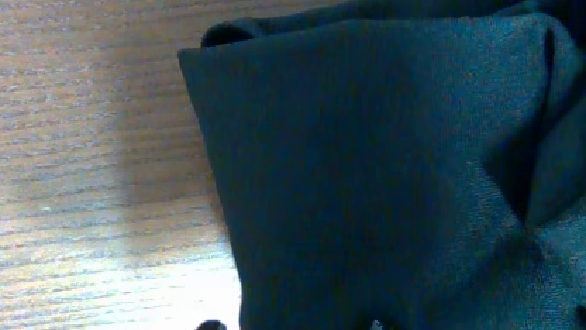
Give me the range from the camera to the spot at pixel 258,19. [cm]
approximately 12.5 cm
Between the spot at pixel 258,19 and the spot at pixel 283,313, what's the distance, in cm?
approximately 7.7 cm
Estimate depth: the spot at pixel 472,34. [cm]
approximately 9.8 cm
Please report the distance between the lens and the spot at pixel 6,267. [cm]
approximately 12.6 cm
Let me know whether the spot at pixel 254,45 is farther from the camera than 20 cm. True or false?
false
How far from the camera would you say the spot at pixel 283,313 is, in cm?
approximately 9.5 cm
